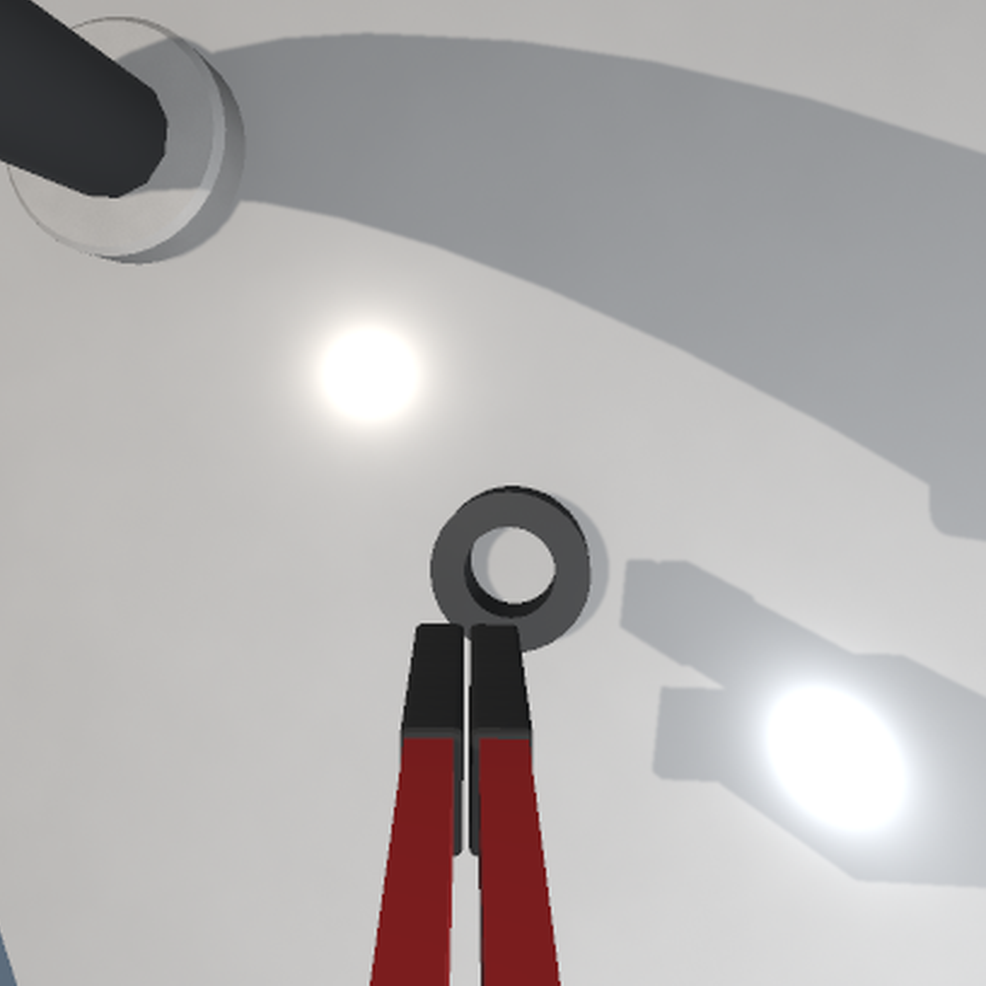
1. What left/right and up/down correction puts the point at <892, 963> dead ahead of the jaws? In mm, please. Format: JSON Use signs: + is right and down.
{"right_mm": 150, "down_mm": 160}
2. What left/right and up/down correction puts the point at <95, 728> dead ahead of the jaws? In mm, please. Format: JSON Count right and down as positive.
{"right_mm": -152, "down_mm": 103}
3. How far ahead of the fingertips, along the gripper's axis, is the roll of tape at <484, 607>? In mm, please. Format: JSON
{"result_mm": 106}
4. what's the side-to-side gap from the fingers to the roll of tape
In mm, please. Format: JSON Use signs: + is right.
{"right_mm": 6}
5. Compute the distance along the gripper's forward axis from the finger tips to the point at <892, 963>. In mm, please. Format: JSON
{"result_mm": 83}
